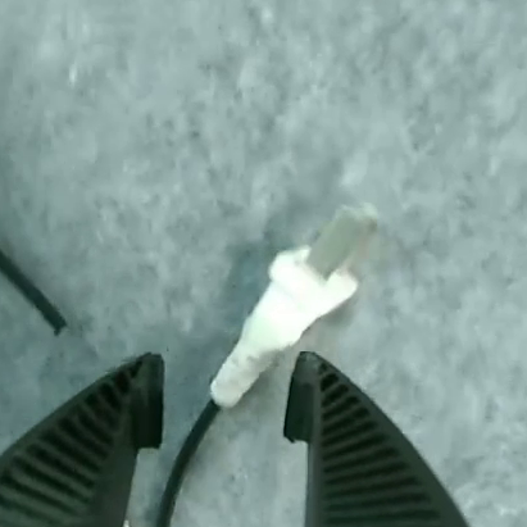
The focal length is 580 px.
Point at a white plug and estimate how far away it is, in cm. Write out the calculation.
Pixel: (301, 294)
Edges: (230, 354), (375, 219)
Size in the image = √((375 − 230)² + (354 − 219)²) = 198 px
True size ≈ 4.5 cm
Distance = focal length × true size / size in the image = 580 × 4.5 / 198 = 13.2 cm
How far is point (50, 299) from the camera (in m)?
0.144
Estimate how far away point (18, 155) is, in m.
0.137
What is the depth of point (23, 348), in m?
0.149
